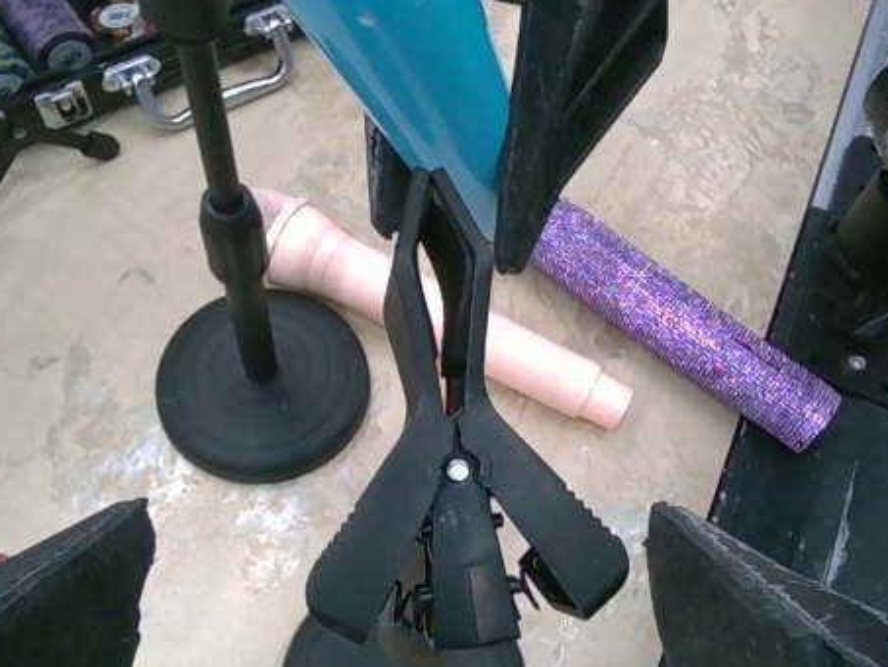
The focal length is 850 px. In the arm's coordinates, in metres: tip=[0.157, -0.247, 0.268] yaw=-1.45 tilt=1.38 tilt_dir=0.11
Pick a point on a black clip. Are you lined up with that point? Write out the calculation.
Black clip: at (457, 461)
Where the gripper would land if it went straight down: (399, 520)
Error right in the picture ≈ 0.009 m
Error up in the picture ≈ 0.003 m
Picture right, in the arm's axes = (cos(yaw), sin(yaw)) = (cos(-1.45), sin(-1.45)) = (0.121, -0.993)
Picture up, in the arm's axes = (-sin(yaw), cos(yaw)) = (0.993, 0.121)
Move = error right · picture right + error up · picture up = 0.009 · (0.121, -0.993) + 0.003 · (0.993, 0.121) = (0.004, -0.009) m
Goal = tip + move = (0.157, -0.247) + (0.004, -0.009) = (0.161, -0.256) m
Distance to move = √(0.004² + (-0.009)²) = 0.010 m
Lined up (within 0.02 m)? 0.010 < 0.02, so yes
